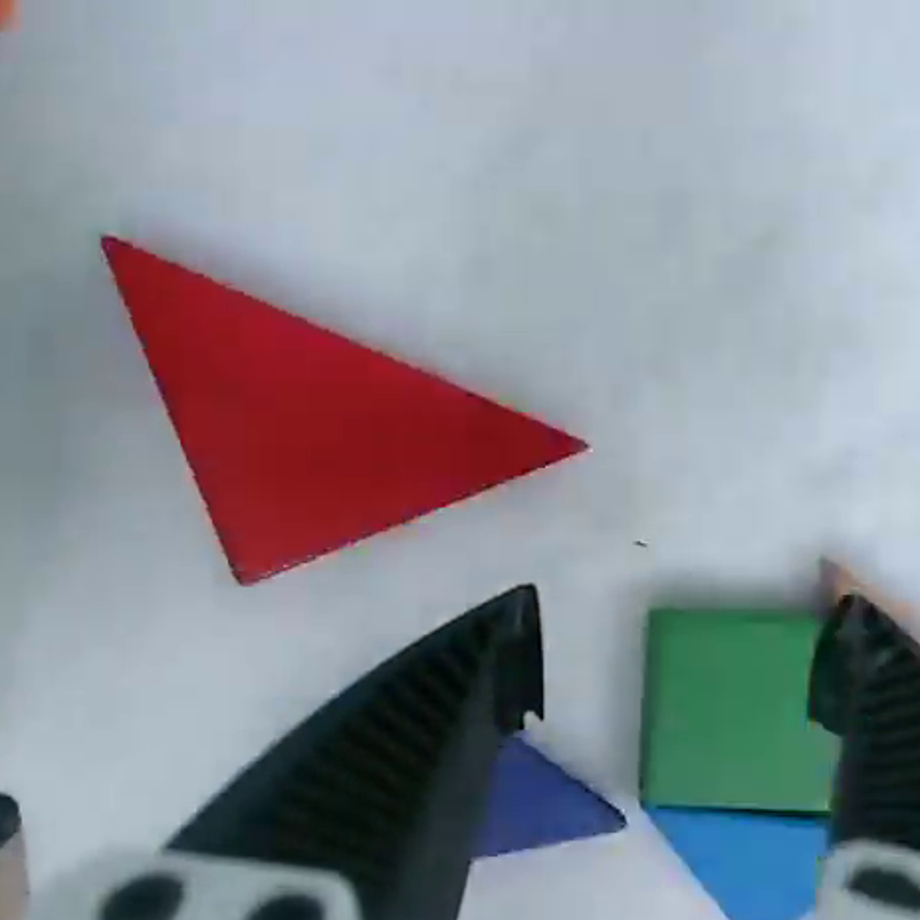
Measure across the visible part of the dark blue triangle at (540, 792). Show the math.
Physical span ≈ 2.0 cm
Edge pixels: (531, 747), (551, 846)
Apparent span = √((551 − 531)² + (846 − 747)²) = 101 px
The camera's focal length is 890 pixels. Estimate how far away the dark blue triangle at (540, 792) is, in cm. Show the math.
Distance = focal length × physical span ÷ apparent span = 890 × 2.0 ÷ 101 = 17.6 cm
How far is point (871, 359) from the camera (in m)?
0.175
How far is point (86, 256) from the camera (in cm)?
16.0
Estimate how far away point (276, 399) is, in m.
0.164
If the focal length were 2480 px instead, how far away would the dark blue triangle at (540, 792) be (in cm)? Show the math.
Distance = focal length × physical span ÷ apparent span = 2480 × 2.0 ÷ 101 = 49.1 cm
